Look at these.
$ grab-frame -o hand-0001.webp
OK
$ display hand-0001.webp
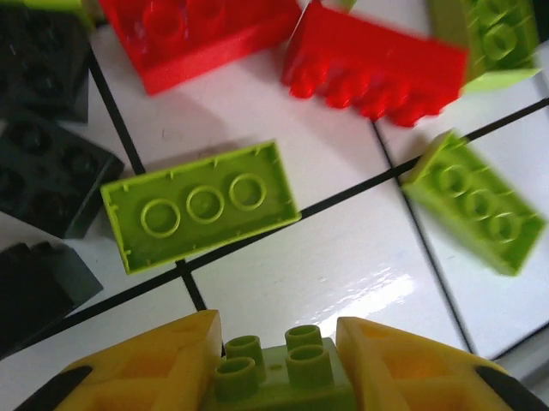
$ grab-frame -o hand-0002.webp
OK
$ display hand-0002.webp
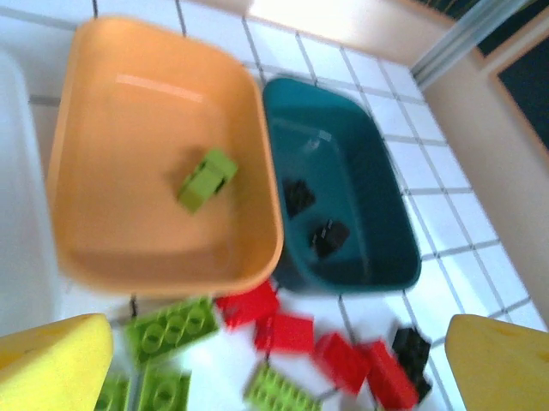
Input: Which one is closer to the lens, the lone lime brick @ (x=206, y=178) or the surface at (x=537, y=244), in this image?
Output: the lone lime brick @ (x=206, y=178)
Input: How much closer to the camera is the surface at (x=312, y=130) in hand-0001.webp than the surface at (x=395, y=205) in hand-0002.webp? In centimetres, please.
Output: 23.3 cm
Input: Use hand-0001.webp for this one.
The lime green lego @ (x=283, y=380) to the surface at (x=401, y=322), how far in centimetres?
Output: around 9.5 cm
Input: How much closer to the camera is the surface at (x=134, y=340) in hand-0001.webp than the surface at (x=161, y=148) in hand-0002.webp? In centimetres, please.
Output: 25.3 cm
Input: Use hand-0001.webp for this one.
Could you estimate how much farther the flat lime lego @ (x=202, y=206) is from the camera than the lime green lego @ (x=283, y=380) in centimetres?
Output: around 5.2 cm
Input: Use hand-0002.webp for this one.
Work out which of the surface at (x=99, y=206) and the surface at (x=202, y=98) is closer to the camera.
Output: the surface at (x=99, y=206)
